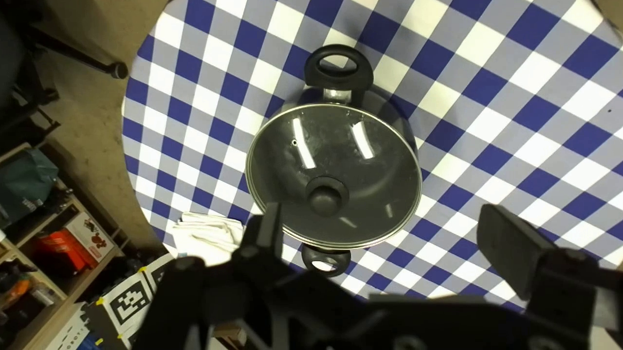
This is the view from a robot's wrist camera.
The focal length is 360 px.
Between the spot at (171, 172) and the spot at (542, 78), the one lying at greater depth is the spot at (171, 172).
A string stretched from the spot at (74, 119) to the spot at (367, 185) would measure 182cm.
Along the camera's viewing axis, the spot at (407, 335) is 7cm out.
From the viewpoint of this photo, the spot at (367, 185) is 51cm away.
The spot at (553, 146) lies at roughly 51cm from the camera.
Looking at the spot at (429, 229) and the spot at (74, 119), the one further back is the spot at (74, 119).
